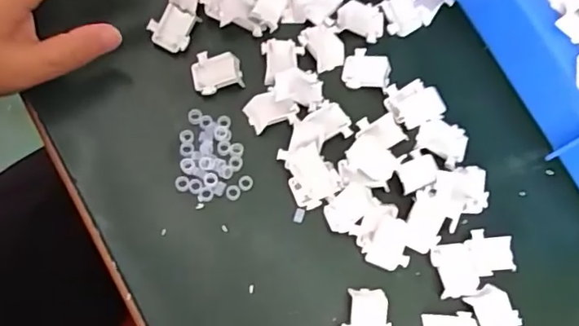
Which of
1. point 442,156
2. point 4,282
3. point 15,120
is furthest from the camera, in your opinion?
point 15,120

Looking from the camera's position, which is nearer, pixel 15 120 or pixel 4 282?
pixel 4 282

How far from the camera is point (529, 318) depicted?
348 mm

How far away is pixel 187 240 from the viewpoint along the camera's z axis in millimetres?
340

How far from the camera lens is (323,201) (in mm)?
350

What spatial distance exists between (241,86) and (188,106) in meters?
0.04

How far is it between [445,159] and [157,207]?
7.65 inches

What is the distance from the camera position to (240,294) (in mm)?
333

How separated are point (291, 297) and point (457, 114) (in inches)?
6.66

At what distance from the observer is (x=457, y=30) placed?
410 millimetres

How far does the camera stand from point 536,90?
1.236ft

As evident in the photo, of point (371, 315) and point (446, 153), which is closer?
point (371, 315)

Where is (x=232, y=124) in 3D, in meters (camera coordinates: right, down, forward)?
(-0.038, -0.026, 0.366)

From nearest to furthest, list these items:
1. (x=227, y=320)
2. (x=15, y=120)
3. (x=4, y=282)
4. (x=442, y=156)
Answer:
(x=227, y=320) → (x=442, y=156) → (x=4, y=282) → (x=15, y=120)

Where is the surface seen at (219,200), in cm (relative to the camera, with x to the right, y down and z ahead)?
(-4.5, 2.4, 34.9)

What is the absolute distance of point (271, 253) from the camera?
344 millimetres

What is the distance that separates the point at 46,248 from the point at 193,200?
0.807ft

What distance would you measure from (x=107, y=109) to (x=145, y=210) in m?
0.08

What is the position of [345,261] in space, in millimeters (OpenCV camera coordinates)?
(36, 63, 345)

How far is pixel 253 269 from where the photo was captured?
1.114 feet

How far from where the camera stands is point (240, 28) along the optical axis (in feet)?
1.25

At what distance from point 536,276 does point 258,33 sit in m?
0.25

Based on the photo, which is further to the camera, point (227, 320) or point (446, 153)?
point (446, 153)
